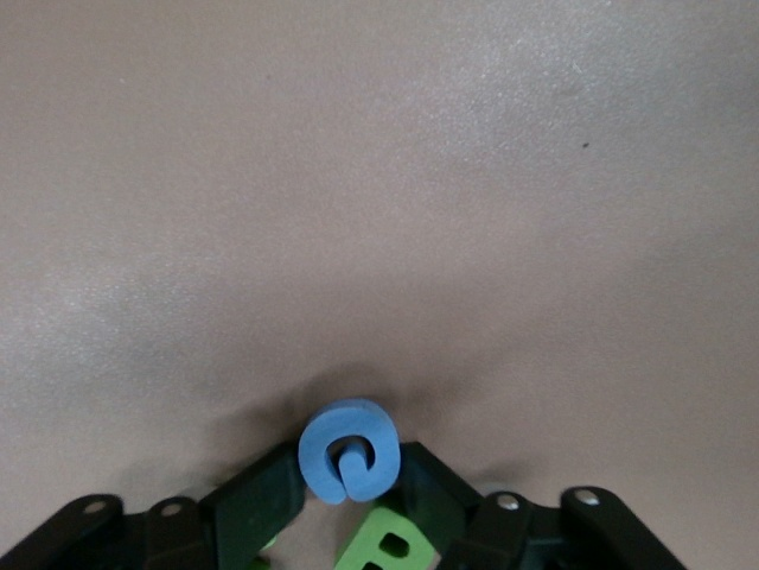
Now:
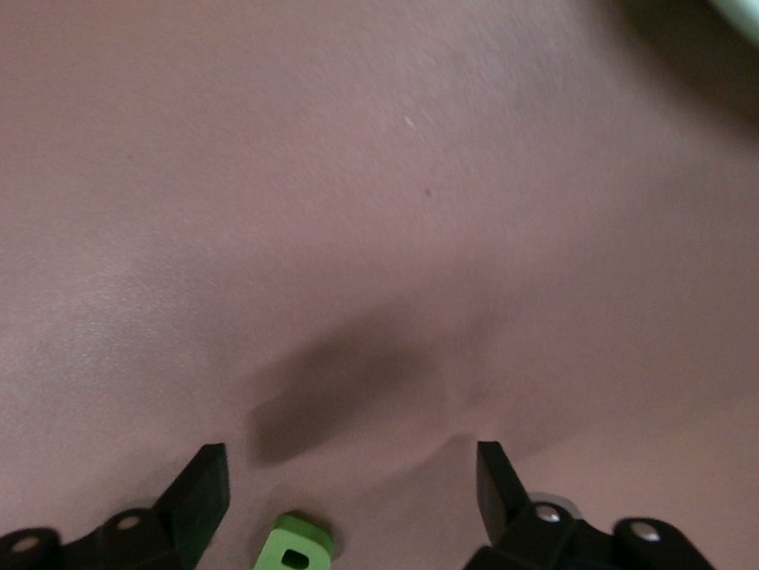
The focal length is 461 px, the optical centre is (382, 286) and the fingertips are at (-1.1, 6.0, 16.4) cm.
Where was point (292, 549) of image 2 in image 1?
[393, 533]
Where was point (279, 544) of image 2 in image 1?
[376, 528]
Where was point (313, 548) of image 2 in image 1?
[415, 535]
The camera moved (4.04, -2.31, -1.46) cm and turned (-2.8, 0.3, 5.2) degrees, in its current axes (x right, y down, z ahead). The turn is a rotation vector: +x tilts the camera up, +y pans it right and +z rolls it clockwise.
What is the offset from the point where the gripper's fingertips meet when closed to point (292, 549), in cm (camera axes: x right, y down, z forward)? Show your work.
Same point in image 1: (393, 533)
Lens distortion: small
With the camera's turn undone = (393, 533) rotated by (2.8, -0.3, -5.2) degrees = (411, 503)
Parallax in x = 411 - 292 = 119 px
Pixels from centre = 411 - 382 = 29 px
Depth = (focal length · move right - pixels from centre · move ahead) / parallax = (461 · 4.04 - 29 · (-1.46)) / 119 = (1862.44 - (-42.34)) / 119 = 1904.78 / 119 = 16.0 cm
Right of the camera = (x - centre x) · depth / focal length = (292 - 382) · 16.0 / 461 = -3.1 cm
Down from the camera = (y - centre y) · depth / focal length = (549 - 286) · 16.0 / 461 = 9.1 cm
Offset = (right, down, depth) - fingertips = (-3.1, 9.1, 16.0) - (-1.1, 6.0, 16.4) = (-2.0, 3.1, -0.4) cm
Would the fingertips close on that exact spot? no
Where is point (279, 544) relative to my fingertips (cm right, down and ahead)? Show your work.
Same point in image 1: (376, 528)
Lens distortion: small
With the camera's turn undone = (376, 528) rotated by (2.8, -0.3, -5.2) degrees = (394, 500)
Parallax in x = 394 - 279 = 115 px
Pixels from centre = 394 - 382 = 12 px
Depth = (focal length · move right - pixels from centre · move ahead) / parallax = (461 · 4.04 - 12 · (-1.46)) / 115 = (1862.44 - (-17.52)) / 115 = 1879.96 / 115 = 16.3 cm
Right of the camera = (x - centre x) · depth / focal length = (279 - 382) · 16.3 / 461 = -3.6 cm
Down from the camera = (y - centre y) · depth / focal length = (544 - 286) · 16.3 / 461 = 9.1 cm
Offset = (right, down, depth) - fingertips = (-3.6, 9.1, 16.3) - (-1.1, 6.0, 16.4) = (-2.5, 3.1, -0.1) cm
Would the fingertips close on that exact spot? no
